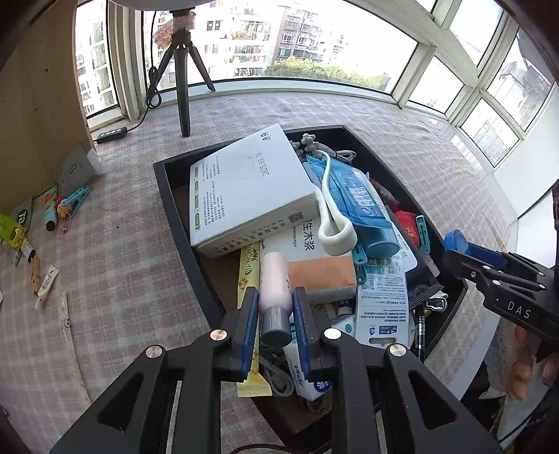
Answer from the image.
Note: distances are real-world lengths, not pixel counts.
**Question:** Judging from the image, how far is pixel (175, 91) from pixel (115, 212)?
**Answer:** 31.3 cm

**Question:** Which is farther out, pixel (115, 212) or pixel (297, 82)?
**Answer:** pixel (297, 82)

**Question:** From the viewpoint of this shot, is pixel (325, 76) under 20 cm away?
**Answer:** no

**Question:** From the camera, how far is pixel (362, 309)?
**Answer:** 17.6 cm

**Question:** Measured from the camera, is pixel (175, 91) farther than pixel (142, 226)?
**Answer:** yes

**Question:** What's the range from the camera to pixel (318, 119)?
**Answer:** 41.4 cm

